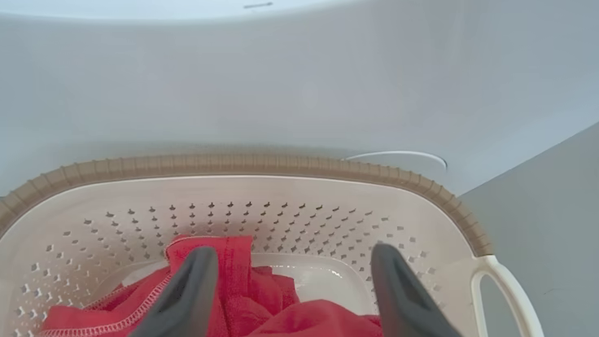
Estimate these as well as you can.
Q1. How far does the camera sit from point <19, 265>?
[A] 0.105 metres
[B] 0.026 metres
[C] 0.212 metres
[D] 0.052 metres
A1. C

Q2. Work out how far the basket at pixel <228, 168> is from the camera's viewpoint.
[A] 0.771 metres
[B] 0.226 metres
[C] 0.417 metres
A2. B

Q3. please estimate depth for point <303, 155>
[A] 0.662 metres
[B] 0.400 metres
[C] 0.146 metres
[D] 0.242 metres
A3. D

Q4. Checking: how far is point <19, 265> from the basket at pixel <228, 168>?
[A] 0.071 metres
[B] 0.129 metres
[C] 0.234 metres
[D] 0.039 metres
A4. B

